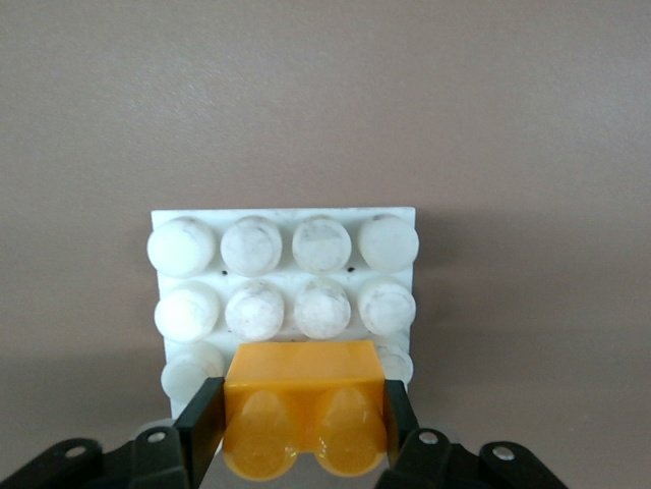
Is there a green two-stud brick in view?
no

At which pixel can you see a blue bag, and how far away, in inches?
not found

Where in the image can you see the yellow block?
(303, 401)

